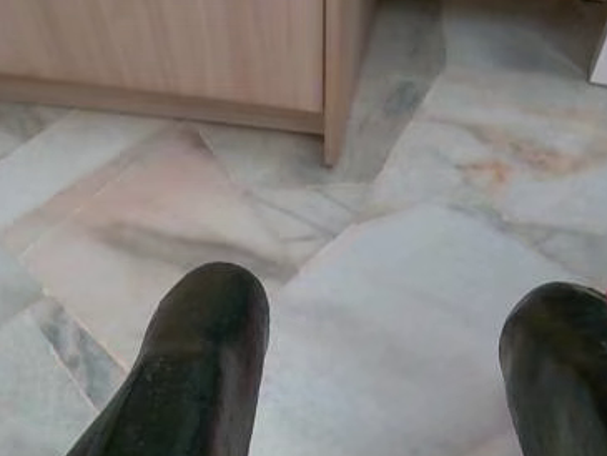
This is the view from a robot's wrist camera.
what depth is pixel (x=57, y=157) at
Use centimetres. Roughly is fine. Roughly 93 centimetres.
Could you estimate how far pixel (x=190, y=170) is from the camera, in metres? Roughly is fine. Roughly 0.91 metres.
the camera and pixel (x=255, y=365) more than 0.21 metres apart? Nope.
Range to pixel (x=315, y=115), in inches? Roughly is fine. Roughly 34 inches.
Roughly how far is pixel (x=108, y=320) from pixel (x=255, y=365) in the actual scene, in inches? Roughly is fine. Roughly 28 inches.
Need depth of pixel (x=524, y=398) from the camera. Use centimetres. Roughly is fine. Roughly 9 centimetres.
